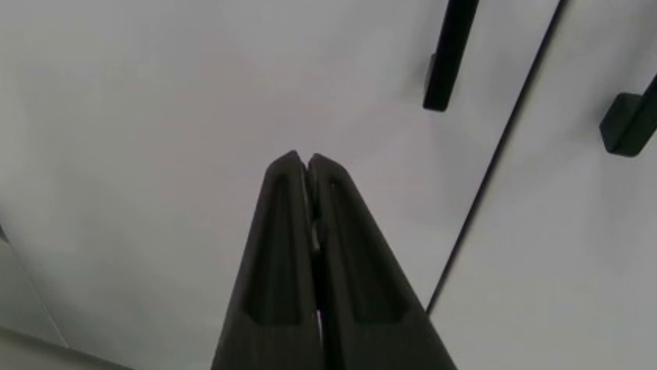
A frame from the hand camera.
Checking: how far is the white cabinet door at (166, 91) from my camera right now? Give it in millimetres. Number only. 290
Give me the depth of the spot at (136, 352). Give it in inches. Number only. 23.2
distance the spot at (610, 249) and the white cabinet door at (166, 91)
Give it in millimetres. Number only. 267
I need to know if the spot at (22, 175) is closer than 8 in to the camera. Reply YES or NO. NO
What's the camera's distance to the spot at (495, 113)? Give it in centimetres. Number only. 25.3
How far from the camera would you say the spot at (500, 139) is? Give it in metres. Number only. 0.270
